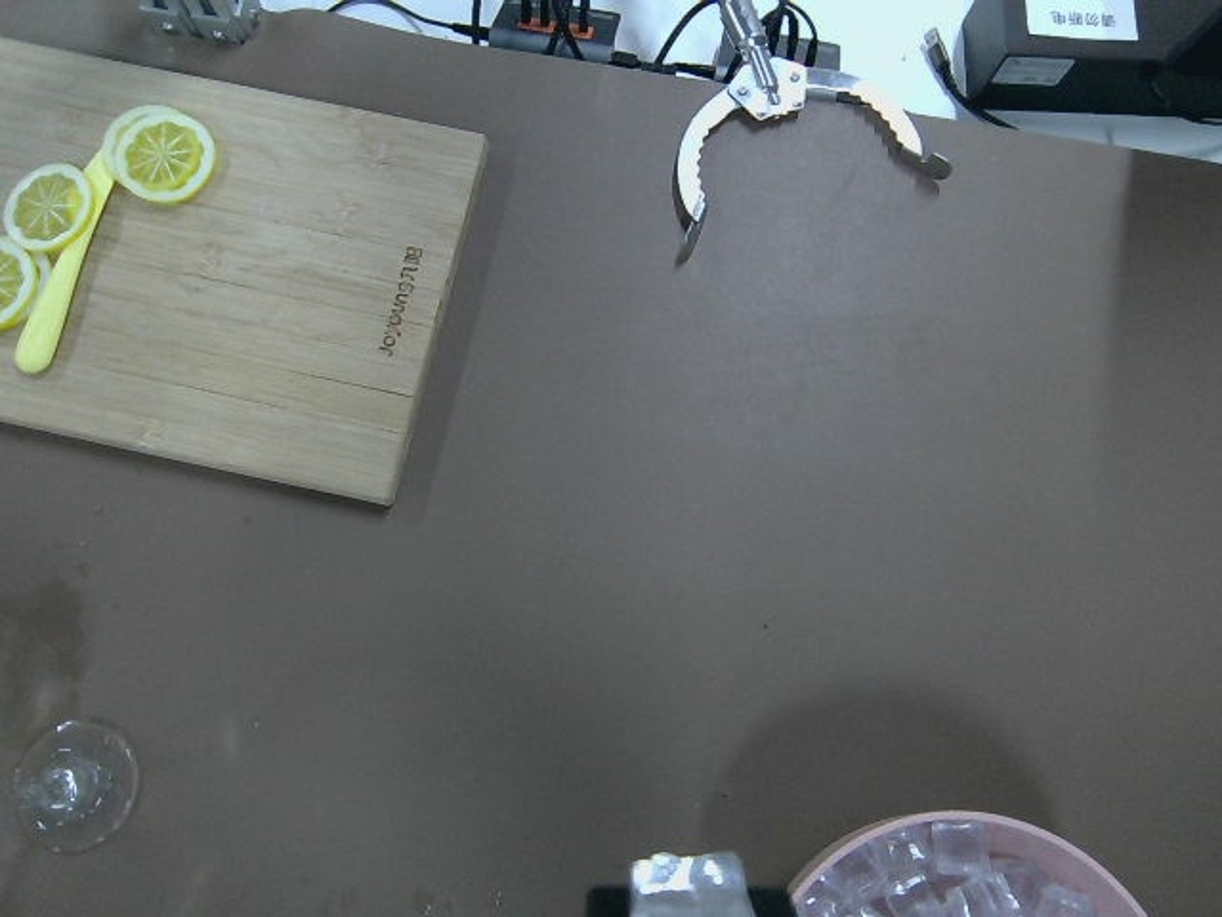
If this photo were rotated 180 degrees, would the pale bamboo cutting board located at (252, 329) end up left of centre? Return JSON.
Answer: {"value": "no"}
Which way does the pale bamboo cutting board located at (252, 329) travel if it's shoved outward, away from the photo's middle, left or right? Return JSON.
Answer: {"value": "left"}
